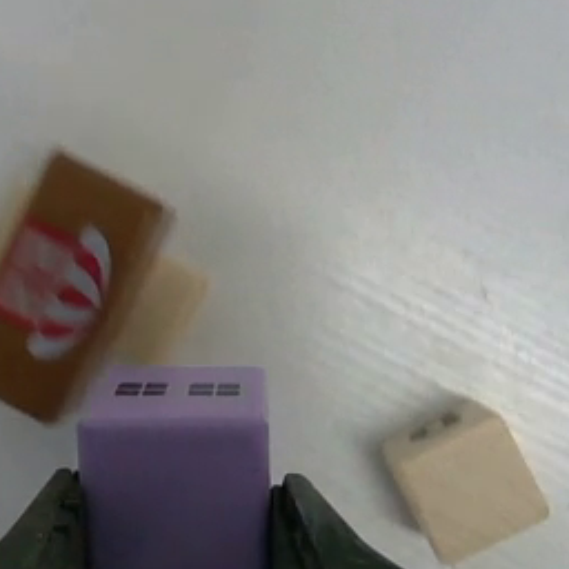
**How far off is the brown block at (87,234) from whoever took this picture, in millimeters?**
Around 203 millimeters.

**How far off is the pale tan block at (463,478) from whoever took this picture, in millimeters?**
Around 214 millimeters.

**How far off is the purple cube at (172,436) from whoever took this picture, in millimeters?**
Around 134 millimeters.

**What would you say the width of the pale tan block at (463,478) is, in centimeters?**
Around 3.0 centimeters.

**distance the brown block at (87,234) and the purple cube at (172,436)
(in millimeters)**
Around 83 millimeters.

